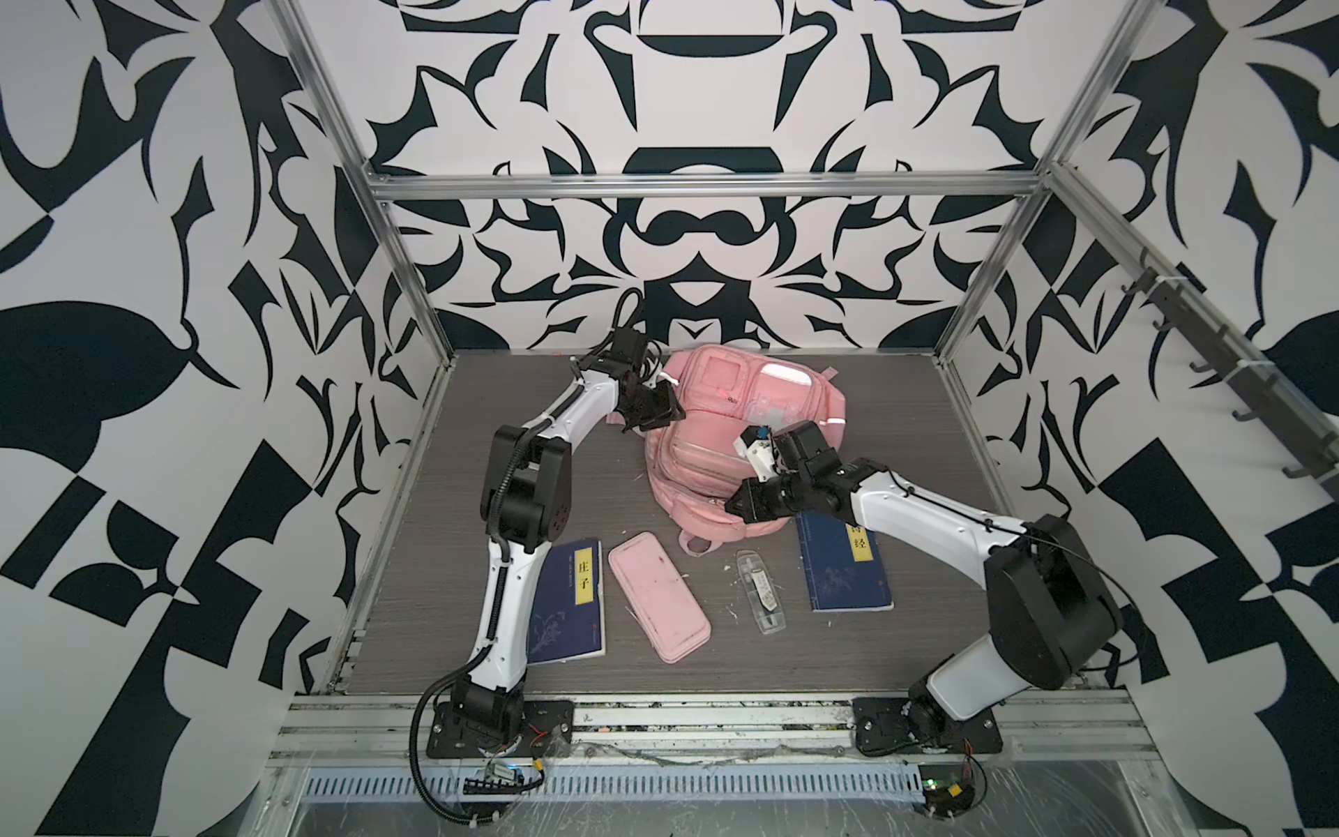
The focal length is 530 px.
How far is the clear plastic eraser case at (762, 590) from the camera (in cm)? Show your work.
Edges: (748, 549), (775, 632)
Actual size: about 13.8 cm
Apparent size = sqrt((775 - 748)^2 + (632 - 549)^2) = 87 px
Distance from the camera = focal length * actual size / apparent size = 530 * 13.8 / 87 = 84.1 cm
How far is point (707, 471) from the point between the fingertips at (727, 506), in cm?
10.1
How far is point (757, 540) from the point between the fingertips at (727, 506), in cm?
10.1
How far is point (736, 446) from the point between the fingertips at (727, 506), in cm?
10.7
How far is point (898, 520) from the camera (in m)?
0.588
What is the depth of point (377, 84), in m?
0.842
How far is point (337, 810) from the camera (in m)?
0.698
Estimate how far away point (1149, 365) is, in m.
0.755
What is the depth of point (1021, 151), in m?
0.938
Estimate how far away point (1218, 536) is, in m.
0.654
